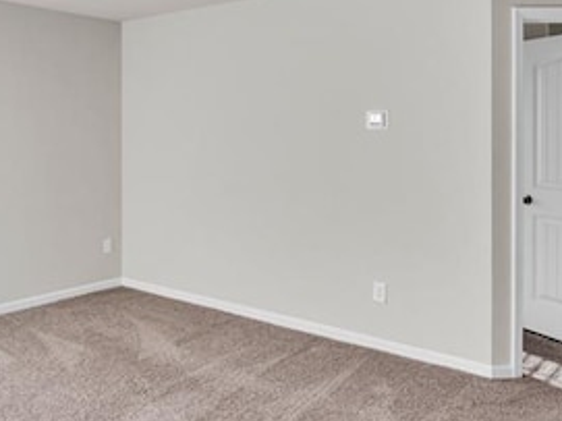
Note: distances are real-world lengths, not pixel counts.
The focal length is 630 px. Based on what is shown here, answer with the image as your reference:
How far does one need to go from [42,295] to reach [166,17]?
8.26ft

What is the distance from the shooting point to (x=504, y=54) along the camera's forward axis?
12.4ft

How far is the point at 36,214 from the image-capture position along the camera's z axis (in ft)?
16.0

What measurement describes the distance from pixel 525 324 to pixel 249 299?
1929 millimetres

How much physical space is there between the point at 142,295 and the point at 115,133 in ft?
4.72

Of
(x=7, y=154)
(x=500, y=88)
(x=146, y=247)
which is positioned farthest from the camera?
(x=146, y=247)

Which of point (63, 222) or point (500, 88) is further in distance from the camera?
point (63, 222)

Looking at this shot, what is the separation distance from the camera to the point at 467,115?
3889 millimetres

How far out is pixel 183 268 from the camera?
208 inches

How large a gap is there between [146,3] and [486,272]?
3008mm

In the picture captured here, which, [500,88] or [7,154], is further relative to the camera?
[7,154]

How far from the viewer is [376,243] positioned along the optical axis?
430 cm

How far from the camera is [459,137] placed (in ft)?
12.9

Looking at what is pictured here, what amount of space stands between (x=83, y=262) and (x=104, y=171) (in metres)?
0.81

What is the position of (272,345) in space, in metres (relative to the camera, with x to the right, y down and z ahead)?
(-0.09, 0.86, 4.33)

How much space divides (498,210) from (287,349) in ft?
5.05

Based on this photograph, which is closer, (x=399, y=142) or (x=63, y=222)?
(x=399, y=142)

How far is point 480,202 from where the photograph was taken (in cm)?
390

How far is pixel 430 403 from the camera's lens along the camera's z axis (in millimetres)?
3557

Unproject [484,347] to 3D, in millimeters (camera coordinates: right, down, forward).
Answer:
(1111, 751, 3971)

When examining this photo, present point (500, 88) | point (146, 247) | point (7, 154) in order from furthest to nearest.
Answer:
point (146, 247)
point (7, 154)
point (500, 88)

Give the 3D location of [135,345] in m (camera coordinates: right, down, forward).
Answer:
(-0.97, 0.88, 4.19)

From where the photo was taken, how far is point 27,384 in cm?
345
